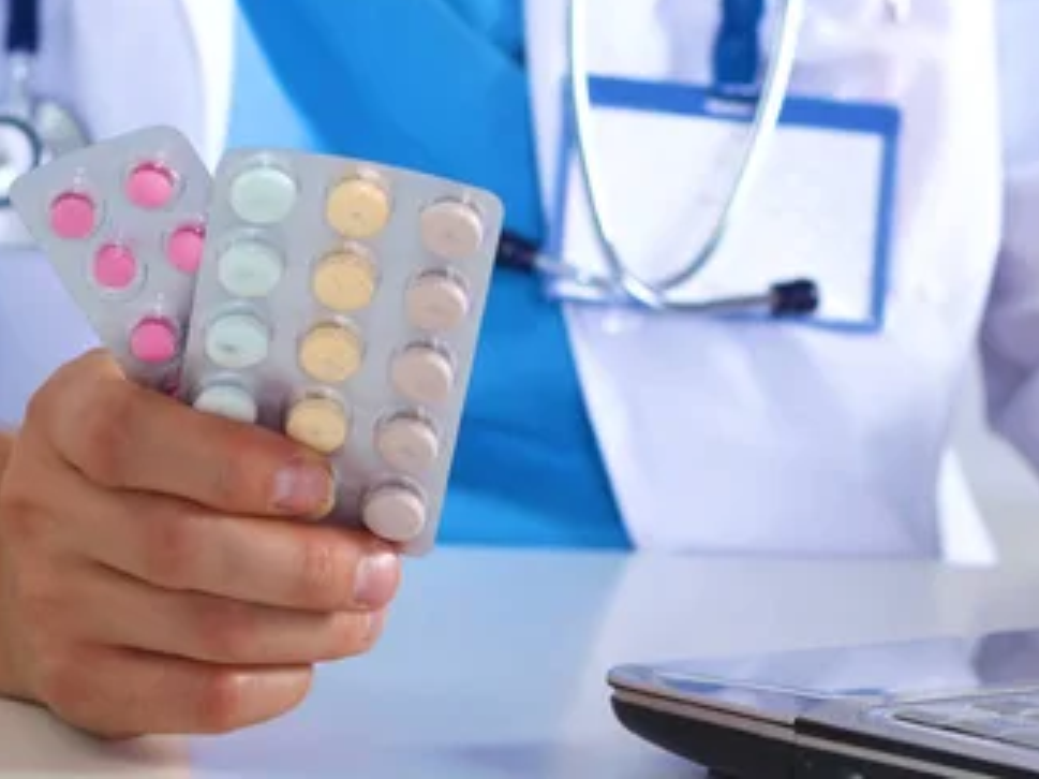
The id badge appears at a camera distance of 46 inches.
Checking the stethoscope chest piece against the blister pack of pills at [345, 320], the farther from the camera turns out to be the stethoscope chest piece.
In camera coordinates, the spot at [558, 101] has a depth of 46 inches.
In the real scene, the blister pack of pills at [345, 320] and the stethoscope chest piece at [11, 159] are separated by 14 inches, point to point.
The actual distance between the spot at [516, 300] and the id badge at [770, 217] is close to 3 inches.
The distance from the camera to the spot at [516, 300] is 46 inches.
